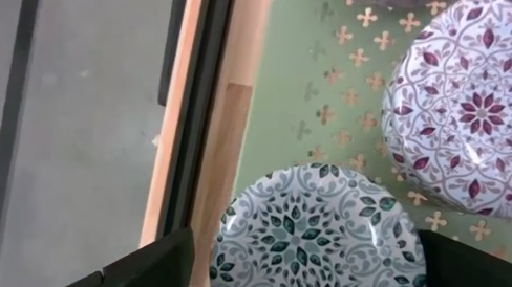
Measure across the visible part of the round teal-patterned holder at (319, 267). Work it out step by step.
Actual span ≈ 5.5 cm
Edge pixels: (210, 266), (425, 266)
Span in the image = 425 - 210 = 215 px
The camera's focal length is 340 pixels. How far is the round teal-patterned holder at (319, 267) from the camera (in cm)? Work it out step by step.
Distance = focal length * actual span / span in the image = 340 * 5.5 / 215 = 8.7 cm
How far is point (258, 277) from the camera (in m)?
0.089
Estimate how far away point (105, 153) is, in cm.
120.7
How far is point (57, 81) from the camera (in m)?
1.236
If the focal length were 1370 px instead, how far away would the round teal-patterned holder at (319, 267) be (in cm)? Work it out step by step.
Distance = focal length * actual span / span in the image = 1370 * 5.5 / 215 = 35.0 cm
